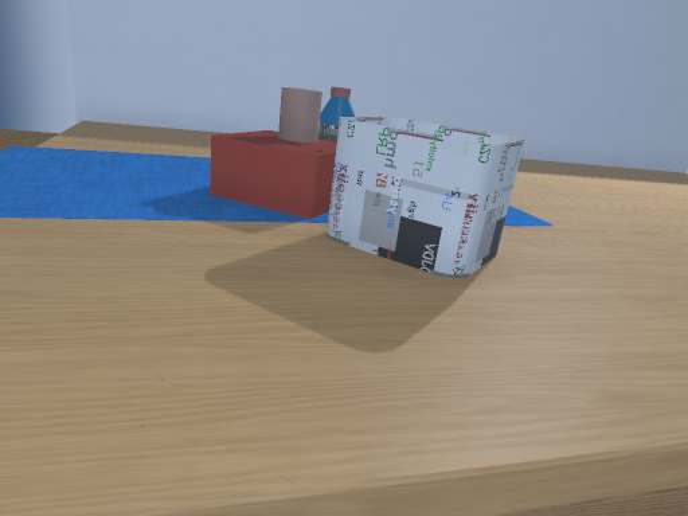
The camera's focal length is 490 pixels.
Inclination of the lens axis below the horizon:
20 deg
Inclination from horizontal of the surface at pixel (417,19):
90 deg
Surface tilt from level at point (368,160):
90 deg
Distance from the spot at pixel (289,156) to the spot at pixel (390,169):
14 centimetres
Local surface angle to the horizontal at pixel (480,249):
90 deg
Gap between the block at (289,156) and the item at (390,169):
4 centimetres
